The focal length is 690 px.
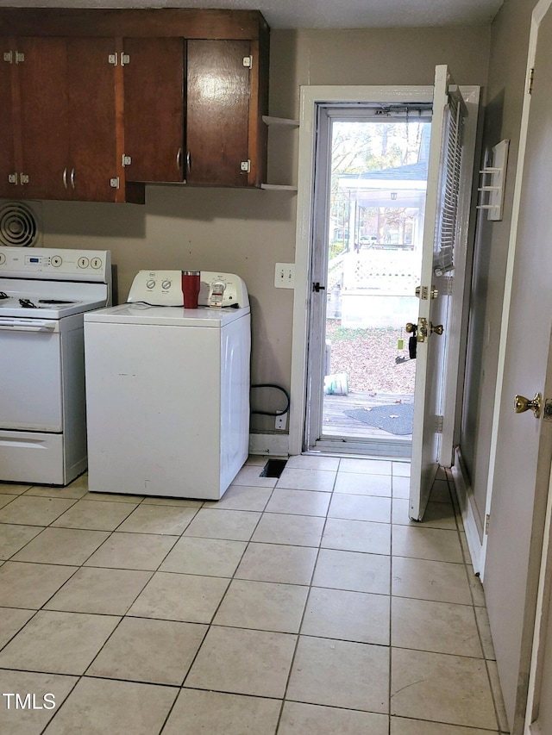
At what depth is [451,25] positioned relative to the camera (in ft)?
11.3

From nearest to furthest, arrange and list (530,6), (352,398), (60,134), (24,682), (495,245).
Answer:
(24,682) → (530,6) → (495,245) → (60,134) → (352,398)

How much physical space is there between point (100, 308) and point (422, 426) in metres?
1.83

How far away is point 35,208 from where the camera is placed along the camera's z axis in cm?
392

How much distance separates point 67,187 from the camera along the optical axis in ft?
11.6

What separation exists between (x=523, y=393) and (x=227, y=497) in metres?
1.85

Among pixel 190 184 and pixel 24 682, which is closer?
pixel 24 682

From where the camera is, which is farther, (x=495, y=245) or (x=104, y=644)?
(x=495, y=245)

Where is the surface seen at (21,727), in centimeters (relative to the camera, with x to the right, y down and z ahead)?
(-65, 92, 176)

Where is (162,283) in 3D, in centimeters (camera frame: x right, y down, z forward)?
(-61, -45, 370)

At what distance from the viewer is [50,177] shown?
3.55 m

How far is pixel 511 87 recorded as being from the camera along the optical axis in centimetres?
272

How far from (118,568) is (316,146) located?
2.47 meters

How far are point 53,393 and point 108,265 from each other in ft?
2.73

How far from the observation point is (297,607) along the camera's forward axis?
2346 mm

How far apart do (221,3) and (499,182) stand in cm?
159

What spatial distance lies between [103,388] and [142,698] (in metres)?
1.64

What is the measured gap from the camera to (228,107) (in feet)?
11.1

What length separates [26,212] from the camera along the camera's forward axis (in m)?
3.93

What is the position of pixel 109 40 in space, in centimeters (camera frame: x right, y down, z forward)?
(-82, -161, 339)

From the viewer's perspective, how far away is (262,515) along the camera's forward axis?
10.2ft

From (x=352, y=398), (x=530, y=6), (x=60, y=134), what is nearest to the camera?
(x=530, y=6)

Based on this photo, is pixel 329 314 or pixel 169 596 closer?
pixel 169 596
